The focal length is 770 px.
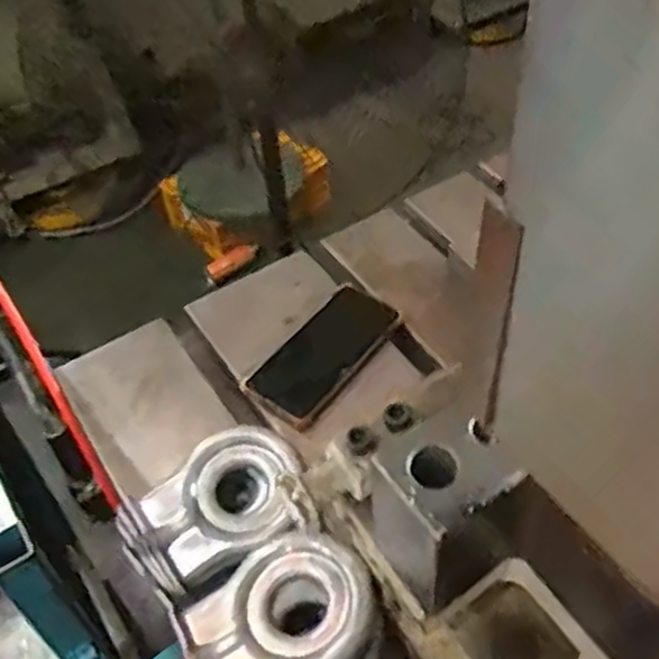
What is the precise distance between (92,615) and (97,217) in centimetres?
134.1

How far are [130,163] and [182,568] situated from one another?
160.1cm

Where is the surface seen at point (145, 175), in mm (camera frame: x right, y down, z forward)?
(-489, -414, 2091)

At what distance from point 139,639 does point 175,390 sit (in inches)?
16.22

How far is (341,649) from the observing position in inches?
19.83

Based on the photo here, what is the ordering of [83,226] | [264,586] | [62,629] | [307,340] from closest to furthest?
[264,586], [307,340], [62,629], [83,226]

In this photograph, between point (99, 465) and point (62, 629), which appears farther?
point (62, 629)

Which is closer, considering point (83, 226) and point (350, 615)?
point (350, 615)

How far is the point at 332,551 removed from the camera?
519 millimetres

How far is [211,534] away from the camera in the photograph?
22.58 inches

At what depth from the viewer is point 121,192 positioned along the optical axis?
207.0 cm

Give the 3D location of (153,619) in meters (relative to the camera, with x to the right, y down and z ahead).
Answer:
(-0.217, 0.360, 1.010)

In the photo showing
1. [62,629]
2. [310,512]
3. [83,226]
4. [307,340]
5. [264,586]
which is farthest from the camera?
[83,226]

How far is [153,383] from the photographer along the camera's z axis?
0.760 metres

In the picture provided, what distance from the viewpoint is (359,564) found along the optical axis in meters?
0.521

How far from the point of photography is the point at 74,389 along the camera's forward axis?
29.90 inches

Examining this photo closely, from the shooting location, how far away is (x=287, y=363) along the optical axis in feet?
2.356

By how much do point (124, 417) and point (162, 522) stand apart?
219mm

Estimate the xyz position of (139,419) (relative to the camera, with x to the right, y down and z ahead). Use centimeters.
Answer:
(-18.1, 8.5, 76.9)

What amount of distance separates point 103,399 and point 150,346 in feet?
0.225

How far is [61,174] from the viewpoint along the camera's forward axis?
2056 mm

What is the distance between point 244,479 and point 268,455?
0.046 metres

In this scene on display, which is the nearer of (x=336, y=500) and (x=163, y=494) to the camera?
(x=336, y=500)
